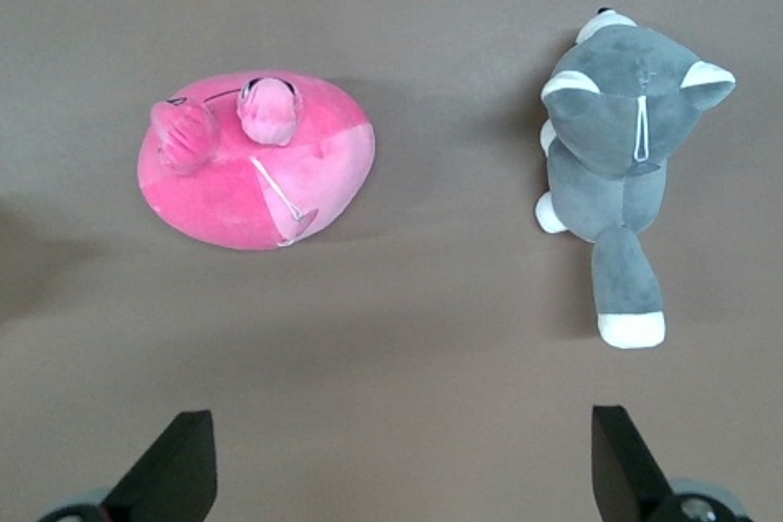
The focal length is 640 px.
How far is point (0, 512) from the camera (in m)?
0.63
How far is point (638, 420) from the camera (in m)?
0.63
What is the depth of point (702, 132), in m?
0.61
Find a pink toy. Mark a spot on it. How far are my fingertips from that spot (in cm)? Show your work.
Where the fingertips would meet: at (404, 418), depth ≈ 16.4 cm
Pink toy: at (253, 157), depth ≈ 45.3 cm
Ahead = object depth - fingertip depth = 45.3 - 16.4 = 28.9 cm
Right of the fingertips ≈ -12.6 cm
Down from the fingertips ≈ -8.0 cm
Straight-line distance = √(ahead² + right² + down²) = √(28.9² + (-12.6)² + (-8.0)²) = 32.5 cm
